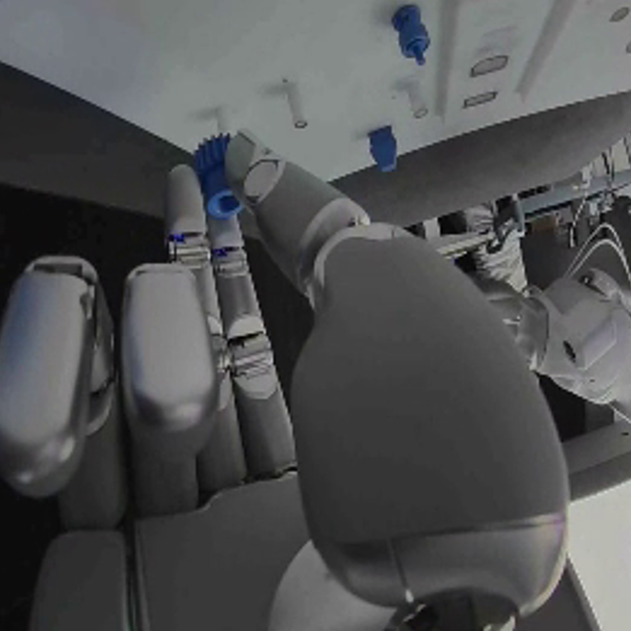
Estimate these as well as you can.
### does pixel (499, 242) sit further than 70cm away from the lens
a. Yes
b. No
a

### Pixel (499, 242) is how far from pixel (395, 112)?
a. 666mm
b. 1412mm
b

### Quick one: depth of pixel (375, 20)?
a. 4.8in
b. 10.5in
a

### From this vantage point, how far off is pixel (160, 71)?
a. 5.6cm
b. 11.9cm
b

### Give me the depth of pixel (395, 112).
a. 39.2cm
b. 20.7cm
b

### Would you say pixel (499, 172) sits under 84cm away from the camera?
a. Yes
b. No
a

